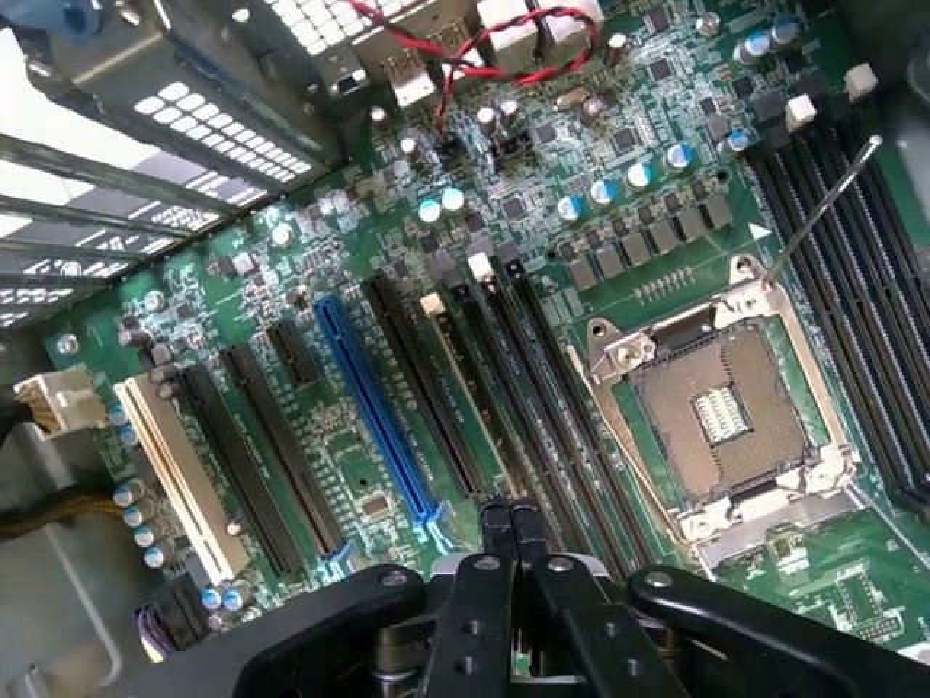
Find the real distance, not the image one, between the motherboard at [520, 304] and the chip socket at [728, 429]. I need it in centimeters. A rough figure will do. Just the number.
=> 9
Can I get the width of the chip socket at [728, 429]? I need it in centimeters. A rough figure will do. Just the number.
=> 5
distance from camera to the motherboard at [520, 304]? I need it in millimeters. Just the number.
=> 212
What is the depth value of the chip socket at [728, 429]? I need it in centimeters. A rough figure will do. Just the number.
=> 21
